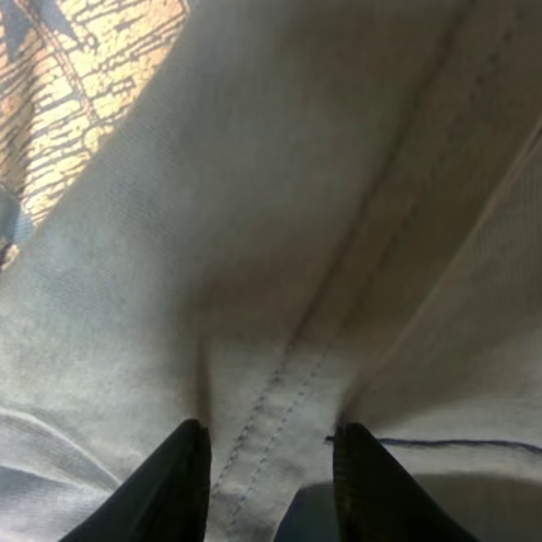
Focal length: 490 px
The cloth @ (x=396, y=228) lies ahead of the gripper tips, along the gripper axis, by 0.006 meters.
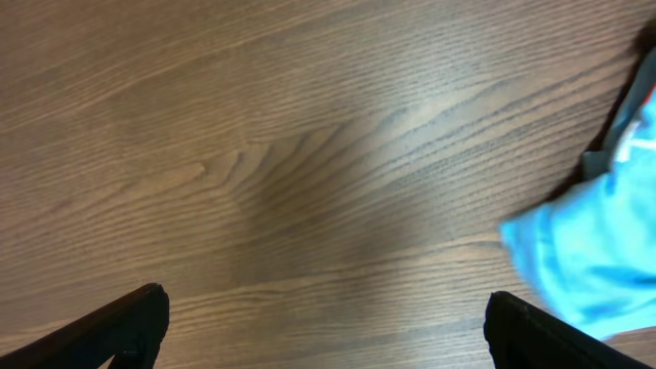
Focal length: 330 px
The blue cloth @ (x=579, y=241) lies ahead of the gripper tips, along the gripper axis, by 0.147 meters.
